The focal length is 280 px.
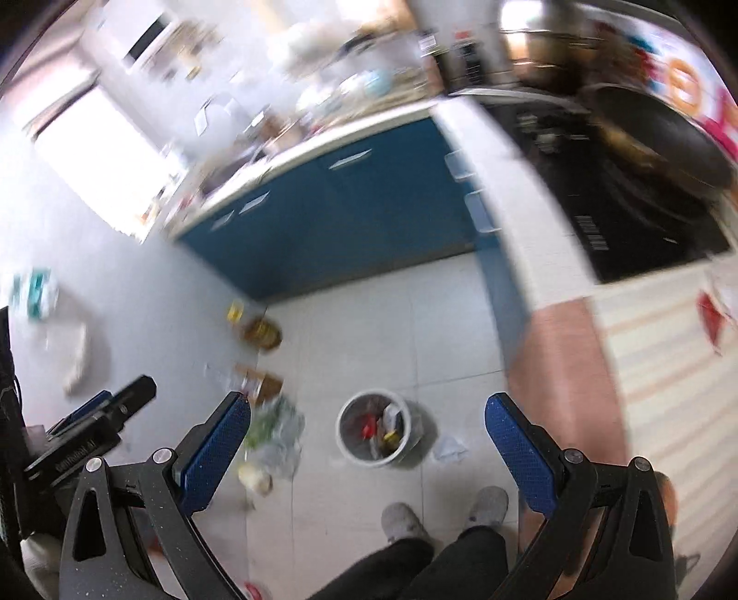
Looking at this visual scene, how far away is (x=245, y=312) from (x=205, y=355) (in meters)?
0.29

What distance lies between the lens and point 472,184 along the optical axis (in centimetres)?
51.9

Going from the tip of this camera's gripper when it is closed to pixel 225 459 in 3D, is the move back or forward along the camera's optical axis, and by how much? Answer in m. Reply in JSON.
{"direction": "back", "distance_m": 0.047}

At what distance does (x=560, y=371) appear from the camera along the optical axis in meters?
0.26

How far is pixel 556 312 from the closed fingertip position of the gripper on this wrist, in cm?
27.2

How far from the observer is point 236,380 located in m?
1.19

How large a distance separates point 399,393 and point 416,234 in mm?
654

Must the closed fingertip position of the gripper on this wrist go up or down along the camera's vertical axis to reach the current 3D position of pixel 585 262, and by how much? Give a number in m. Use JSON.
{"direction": "up", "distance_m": 0.105}

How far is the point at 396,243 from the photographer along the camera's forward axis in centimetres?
119.5

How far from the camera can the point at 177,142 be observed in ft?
3.65

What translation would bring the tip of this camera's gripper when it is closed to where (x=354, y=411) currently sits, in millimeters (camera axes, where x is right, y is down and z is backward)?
(-44, 281, -774)

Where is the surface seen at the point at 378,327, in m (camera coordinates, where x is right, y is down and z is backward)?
(0.052, 0.057, -1.284)

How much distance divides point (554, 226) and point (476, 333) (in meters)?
0.79

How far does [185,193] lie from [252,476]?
142.8 cm

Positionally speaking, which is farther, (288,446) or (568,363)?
(288,446)

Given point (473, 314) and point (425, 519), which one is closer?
point (425, 519)

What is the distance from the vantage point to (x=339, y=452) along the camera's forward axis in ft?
3.52

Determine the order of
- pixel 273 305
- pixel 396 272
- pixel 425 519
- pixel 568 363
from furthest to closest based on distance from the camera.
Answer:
pixel 273 305, pixel 396 272, pixel 425 519, pixel 568 363

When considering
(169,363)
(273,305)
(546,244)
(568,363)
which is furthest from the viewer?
(273,305)

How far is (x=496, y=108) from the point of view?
534mm

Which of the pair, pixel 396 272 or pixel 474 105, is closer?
pixel 474 105

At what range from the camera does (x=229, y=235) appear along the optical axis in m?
1.10

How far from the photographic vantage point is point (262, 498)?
1086 mm

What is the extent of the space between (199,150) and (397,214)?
1191 millimetres

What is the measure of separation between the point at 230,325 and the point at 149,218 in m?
0.70

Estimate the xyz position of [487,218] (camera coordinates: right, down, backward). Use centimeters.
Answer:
(22.7, -18.2, -48.3)

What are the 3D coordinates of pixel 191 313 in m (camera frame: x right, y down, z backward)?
(-0.806, -0.007, -1.133)
